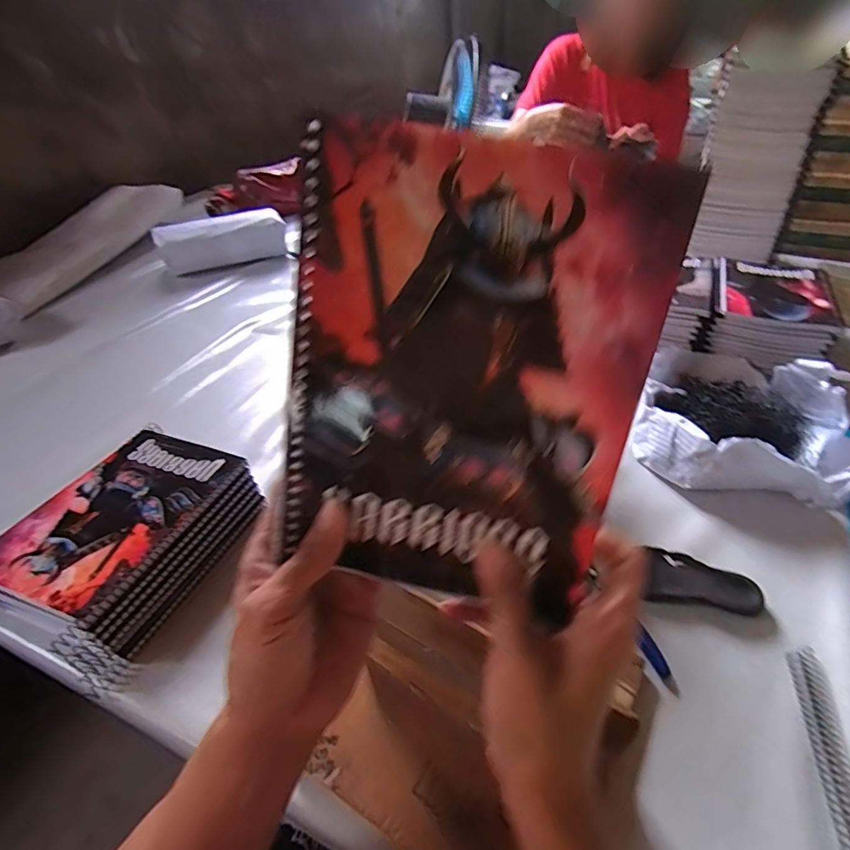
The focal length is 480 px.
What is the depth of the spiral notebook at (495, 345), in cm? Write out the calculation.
Opposite edges: (511, 141), (400, 584)
Physical size ≈ 19.4 cm
Size in pixels = √((511 − 400)² + (584 − 141)²) = 457 px
Distance from the camera = focal length × physical size / size in pixels = 480 × 19.4 / 457 = 20.4 cm
